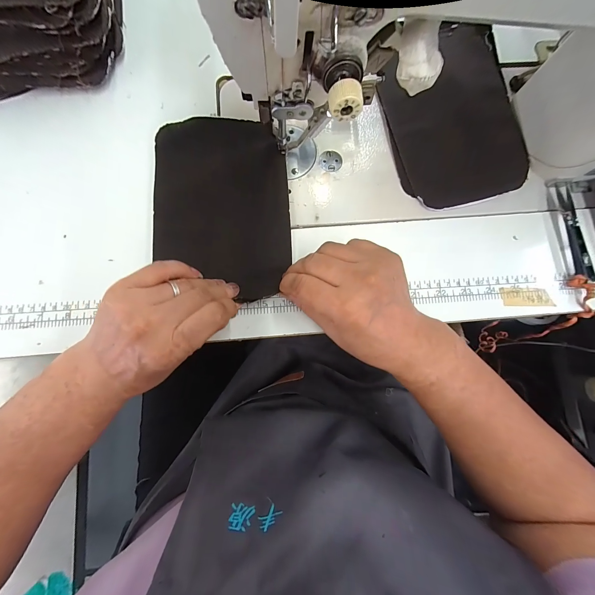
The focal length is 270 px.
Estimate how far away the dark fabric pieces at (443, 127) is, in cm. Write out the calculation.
Edge pixels: (442, 24), (493, 197)
True size ≈ 19.5 cm
Apparent size = √((493 − 442)² + (197 − 24)²) = 180 px
Distance from the camera = focal length × true size / apparent size = 270 × 19.5 / 180 = 29.2 cm
